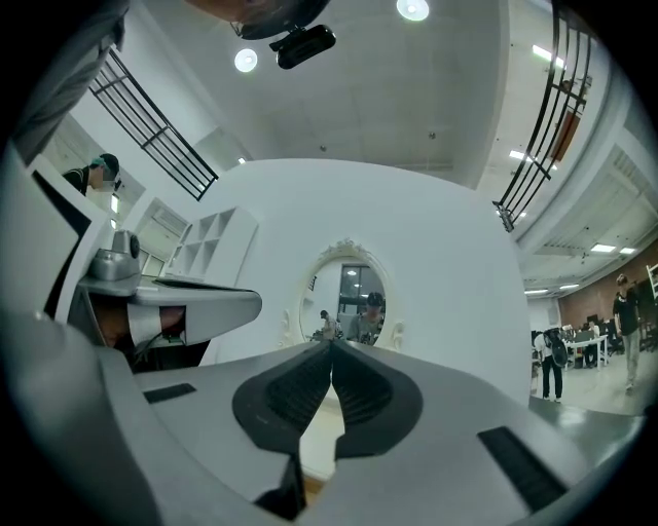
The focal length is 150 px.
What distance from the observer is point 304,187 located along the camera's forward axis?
135.6cm

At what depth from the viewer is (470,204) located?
804mm

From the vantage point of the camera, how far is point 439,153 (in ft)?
11.536

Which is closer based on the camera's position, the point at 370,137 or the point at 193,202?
the point at 193,202

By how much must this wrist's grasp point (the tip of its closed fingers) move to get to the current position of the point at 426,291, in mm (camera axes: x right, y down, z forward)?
(460, 78, 572)

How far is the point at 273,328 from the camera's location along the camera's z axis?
0.816 m

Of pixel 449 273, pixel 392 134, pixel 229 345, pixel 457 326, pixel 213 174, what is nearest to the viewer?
pixel 457 326

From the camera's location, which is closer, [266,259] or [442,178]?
[266,259]

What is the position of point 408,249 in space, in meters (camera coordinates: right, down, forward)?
(0.419, -0.083, 0.800)

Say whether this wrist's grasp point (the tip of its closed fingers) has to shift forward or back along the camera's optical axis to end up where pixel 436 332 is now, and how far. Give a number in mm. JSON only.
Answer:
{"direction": "forward", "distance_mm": 477}

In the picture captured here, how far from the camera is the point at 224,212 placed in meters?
1.187

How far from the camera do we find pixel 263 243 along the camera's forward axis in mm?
1168

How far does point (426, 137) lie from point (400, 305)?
5075 mm

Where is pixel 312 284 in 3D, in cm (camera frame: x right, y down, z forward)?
(-11.7, 11.7, 90.1)

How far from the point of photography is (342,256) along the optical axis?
913mm

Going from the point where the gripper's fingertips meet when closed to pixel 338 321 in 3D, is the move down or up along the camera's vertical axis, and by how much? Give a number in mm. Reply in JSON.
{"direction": "down", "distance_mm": 240}

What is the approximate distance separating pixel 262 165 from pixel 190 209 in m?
1.708

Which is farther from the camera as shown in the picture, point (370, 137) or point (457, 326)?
point (370, 137)

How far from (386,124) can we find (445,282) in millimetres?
4717

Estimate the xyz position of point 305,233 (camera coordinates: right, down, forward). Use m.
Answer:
(-0.184, -0.215, 1.072)

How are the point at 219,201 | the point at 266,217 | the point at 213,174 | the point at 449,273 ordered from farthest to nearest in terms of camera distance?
the point at 213,174 > the point at 219,201 > the point at 266,217 > the point at 449,273

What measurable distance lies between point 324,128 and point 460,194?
4.478 metres

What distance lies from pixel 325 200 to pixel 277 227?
44.4 centimetres

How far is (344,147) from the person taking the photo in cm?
406.1

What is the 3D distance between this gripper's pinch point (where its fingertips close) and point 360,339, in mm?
679

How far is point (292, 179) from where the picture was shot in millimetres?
1508

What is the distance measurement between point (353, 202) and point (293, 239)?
19.92 inches
